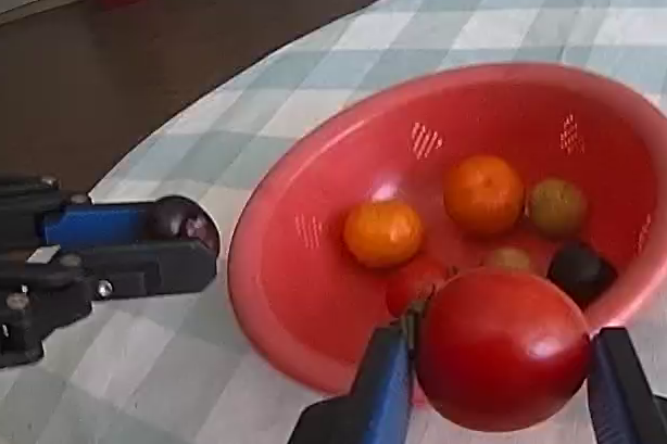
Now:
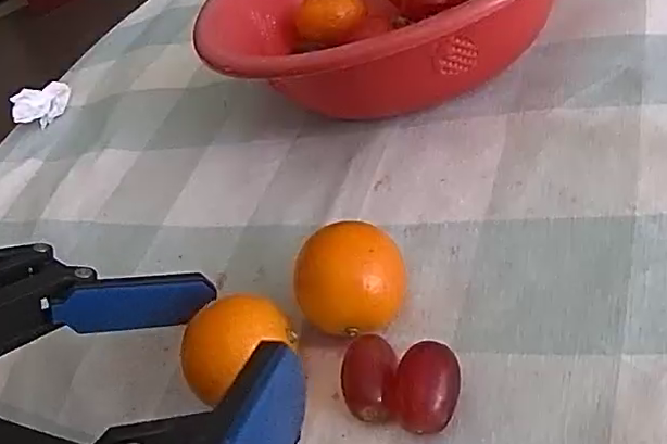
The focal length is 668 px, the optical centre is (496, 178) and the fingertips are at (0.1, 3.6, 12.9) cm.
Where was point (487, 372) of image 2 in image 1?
out of view
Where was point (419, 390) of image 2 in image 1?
out of view
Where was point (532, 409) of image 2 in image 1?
out of view
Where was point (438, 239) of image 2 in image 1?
out of view
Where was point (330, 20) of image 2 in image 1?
[382, 242]
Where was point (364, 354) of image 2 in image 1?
out of view
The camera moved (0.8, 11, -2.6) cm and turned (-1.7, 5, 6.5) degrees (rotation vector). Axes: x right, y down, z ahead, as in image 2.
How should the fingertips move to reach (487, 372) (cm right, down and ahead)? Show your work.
Match in image 1: out of view, so can't triangulate
Estimated depth ≈ 19.4 cm
Right of the camera ≈ -0.3 cm
Down from the camera ≈ 5.8 cm
From the fingertips = (right, down, depth) − fingertips = (-0.3, 5.8, 19.4) − (0.1, 3.6, 12.9) = (-0.4, 2.2, 6.5) cm
Between the fingers? no
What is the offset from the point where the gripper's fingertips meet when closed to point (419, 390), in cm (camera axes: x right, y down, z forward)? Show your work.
Match in image 1: out of view, so can't triangulate
Estimated depth ≈ 17.9 cm
Right of the camera ≈ -2.1 cm
Down from the camera ≈ 5.9 cm
From the fingertips = (right, down, depth) − fingertips = (-2.1, 5.9, 17.9) − (0.1, 3.6, 12.9) = (-2.2, 2.3, 5.0) cm
Between the fingers? no
